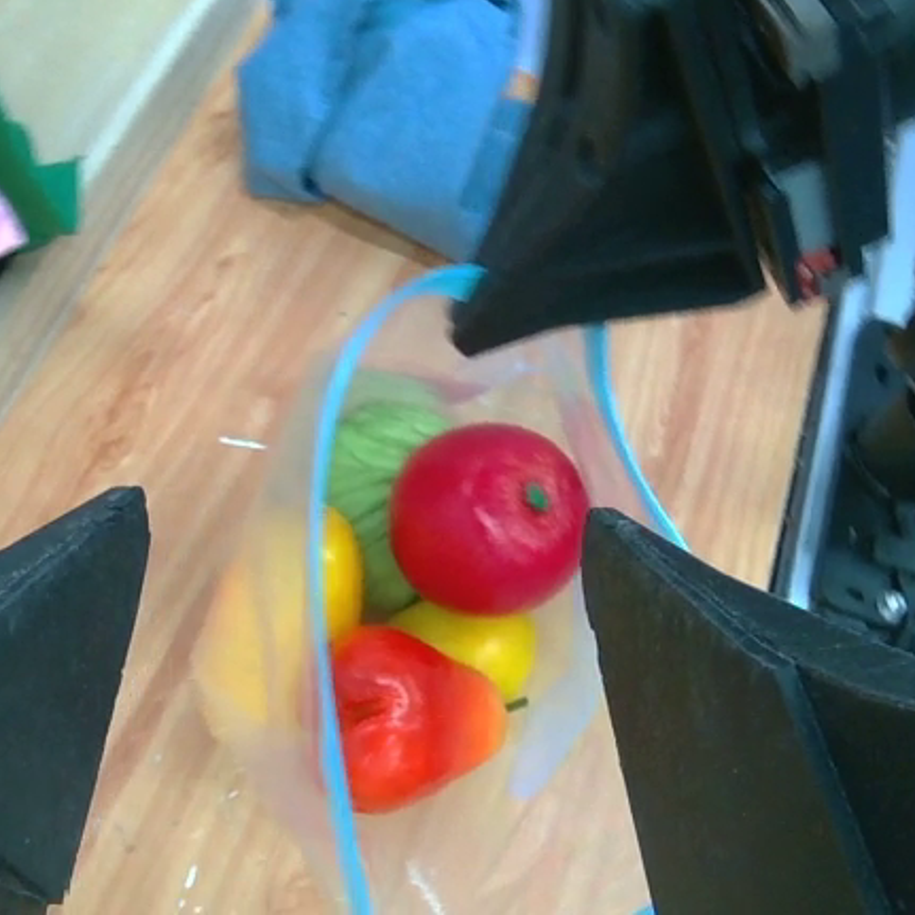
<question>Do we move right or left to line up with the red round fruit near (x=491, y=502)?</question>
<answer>right</answer>
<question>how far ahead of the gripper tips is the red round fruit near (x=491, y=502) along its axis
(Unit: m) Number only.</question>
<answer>0.091</answer>
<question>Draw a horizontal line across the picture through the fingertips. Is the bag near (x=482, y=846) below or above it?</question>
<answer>below</answer>
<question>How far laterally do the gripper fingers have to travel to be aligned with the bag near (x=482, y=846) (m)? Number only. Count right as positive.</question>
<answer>+0.054</answer>
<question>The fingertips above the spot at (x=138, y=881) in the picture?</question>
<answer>yes</answer>
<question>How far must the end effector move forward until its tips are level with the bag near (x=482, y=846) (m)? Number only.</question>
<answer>0.009</answer>
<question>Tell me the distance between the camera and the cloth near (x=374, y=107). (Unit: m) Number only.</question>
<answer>0.516</answer>
